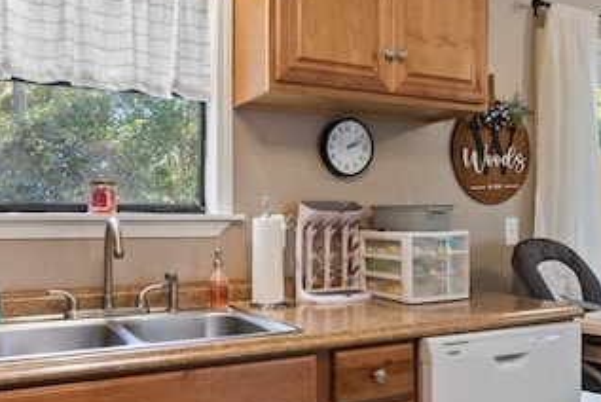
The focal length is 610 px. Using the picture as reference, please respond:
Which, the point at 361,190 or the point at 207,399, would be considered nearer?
the point at 207,399

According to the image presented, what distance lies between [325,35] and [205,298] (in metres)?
0.94

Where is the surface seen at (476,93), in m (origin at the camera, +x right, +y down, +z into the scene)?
(0.63, -0.38, 2.29)

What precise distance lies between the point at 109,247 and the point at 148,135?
50 cm

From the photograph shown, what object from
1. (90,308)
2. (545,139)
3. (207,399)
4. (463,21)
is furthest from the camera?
(545,139)

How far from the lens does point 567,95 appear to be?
115 inches

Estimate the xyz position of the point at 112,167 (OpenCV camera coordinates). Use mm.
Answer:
(-650, -111, 2068)

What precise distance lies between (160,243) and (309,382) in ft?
2.57

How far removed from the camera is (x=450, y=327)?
172 cm

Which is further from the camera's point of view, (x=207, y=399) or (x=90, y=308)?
(x=90, y=308)

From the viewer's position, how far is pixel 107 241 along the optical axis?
181 centimetres

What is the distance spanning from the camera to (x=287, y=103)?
2156 millimetres

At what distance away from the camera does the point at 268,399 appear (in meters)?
1.45

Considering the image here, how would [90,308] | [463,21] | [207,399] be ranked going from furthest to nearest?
[463,21] → [90,308] → [207,399]

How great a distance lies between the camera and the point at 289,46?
1.93m

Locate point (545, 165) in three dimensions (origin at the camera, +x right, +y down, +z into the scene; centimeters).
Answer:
(110, -15, 286)

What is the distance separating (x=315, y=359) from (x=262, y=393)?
17cm

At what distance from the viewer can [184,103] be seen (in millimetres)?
2204

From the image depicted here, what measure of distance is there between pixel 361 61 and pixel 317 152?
1.38 ft

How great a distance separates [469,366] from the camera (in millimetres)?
1718

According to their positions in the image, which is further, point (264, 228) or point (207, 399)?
point (264, 228)

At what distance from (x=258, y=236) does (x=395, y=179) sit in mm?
762

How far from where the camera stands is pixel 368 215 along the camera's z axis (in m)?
2.45
